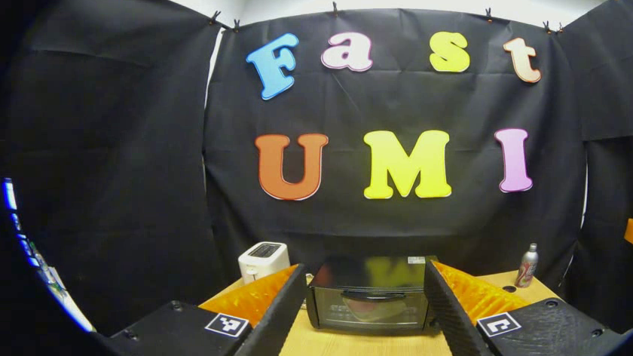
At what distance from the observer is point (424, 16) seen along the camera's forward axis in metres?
0.774

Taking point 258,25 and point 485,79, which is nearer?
point 485,79

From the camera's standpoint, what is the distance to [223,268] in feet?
3.246

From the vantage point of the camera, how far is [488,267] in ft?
2.349

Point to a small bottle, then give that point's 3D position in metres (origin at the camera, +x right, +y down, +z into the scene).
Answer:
(527, 265), at (0.591, 0.318, 0.459)

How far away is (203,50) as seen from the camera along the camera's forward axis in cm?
85.1

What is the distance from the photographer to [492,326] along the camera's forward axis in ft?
0.171

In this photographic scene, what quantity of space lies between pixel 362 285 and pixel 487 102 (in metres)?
0.859

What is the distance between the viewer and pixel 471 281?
0.324 ft

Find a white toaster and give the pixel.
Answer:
[263, 259]

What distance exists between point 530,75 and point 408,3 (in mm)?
697

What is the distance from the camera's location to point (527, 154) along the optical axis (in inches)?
25.74

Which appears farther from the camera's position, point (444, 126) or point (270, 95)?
point (270, 95)

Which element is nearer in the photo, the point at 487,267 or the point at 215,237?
the point at 487,267

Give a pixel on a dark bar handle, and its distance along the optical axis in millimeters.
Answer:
[370,296], 431 millimeters

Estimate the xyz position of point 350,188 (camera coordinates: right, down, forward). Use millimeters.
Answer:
(124, 46, 870)

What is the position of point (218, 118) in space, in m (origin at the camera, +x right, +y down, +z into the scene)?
(-0.437, -0.275, 0.955)

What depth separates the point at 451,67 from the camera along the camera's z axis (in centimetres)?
76.1

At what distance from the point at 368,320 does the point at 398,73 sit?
935mm

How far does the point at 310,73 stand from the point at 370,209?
0.658 m
